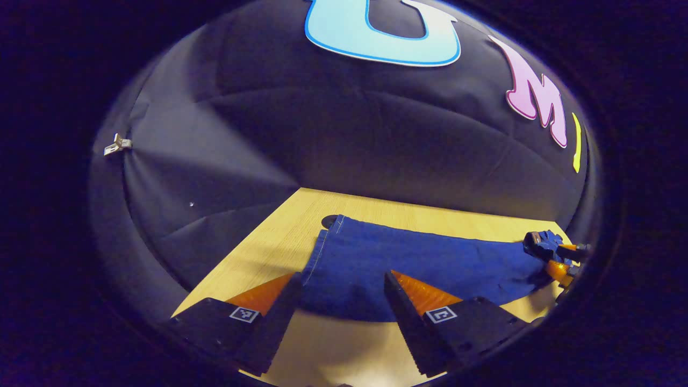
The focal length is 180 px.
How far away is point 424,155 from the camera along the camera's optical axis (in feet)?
1.06

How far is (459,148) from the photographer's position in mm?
287

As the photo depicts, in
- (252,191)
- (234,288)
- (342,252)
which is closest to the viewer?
(234,288)

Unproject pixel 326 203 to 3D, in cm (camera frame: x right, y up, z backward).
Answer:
(-4.3, -2.0, -44.0)

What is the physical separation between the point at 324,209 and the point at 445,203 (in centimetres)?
32.6

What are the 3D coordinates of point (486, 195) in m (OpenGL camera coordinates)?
(0.385, 0.004, -0.346)

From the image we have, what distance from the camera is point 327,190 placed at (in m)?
0.49

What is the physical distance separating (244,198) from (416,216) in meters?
0.49

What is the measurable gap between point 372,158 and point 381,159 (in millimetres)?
22

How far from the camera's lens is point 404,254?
10.70 inches

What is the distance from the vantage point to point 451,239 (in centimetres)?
29.9

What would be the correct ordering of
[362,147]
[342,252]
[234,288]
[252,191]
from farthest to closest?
1. [252,191]
2. [362,147]
3. [342,252]
4. [234,288]

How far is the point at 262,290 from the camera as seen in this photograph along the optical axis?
0.10 m

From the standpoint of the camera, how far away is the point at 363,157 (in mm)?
367

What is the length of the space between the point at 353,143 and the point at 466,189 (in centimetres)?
30.8

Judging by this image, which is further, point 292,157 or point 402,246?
point 292,157

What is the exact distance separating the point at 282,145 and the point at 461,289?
49.1 centimetres

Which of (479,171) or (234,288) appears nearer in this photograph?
(234,288)

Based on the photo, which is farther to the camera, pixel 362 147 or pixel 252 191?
pixel 252 191

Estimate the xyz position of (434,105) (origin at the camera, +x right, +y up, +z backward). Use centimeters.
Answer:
(16.5, 18.8, -24.0)

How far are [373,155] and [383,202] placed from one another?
16.4 centimetres

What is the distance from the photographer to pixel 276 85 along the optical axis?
0.852 ft

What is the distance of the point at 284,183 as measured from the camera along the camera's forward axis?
48.1cm
